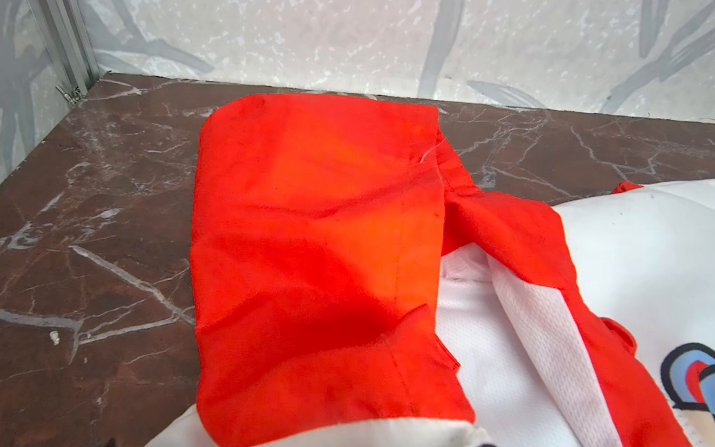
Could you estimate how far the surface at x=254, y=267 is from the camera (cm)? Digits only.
19.4
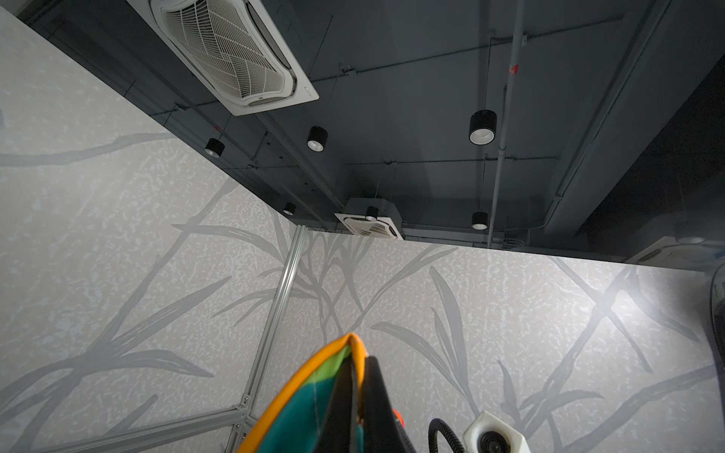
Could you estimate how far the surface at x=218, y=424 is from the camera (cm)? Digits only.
67.1
